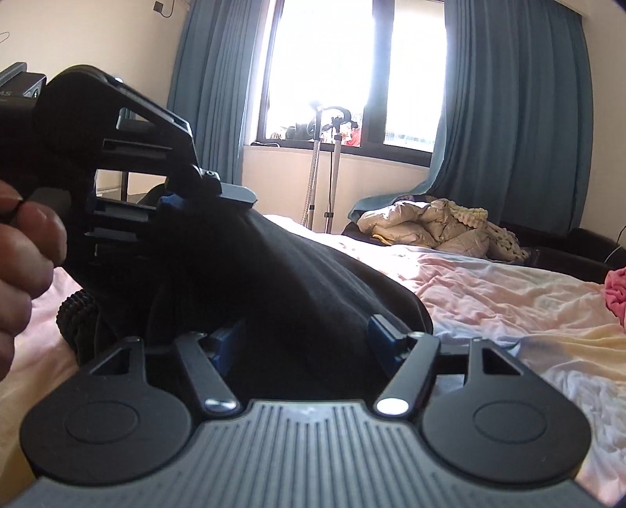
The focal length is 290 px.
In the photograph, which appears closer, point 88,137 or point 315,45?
point 88,137

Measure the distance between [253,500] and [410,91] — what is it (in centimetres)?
206.5

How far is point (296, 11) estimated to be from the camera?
1.684 meters

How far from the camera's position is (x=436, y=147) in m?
1.507

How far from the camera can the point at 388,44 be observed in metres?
1.568

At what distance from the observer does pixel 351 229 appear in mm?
1459

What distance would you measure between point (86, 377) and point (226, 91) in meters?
2.090

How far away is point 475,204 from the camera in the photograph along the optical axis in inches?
59.98

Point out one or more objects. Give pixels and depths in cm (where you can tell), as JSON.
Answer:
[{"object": "bright pink cloth", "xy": [616, 293]}, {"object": "bed", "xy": [508, 296], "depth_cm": 48.3}, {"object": "black garment", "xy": [282, 281]}, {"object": "beige quilted jacket", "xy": [426, 224], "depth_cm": 125.7}]

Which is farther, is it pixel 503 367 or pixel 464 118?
pixel 464 118

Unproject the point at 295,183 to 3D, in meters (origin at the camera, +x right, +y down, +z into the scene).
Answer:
(-0.072, -0.448, 1.861)

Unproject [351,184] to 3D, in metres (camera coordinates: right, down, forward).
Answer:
(0.286, -0.427, 1.790)

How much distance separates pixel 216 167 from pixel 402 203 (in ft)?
4.249

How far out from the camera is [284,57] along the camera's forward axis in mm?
1823

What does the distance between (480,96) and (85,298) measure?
193.0 cm

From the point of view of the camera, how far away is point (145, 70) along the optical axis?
154.2 centimetres

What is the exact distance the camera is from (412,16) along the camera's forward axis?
1460 millimetres

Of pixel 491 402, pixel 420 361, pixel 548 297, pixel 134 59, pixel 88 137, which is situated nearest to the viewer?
pixel 491 402
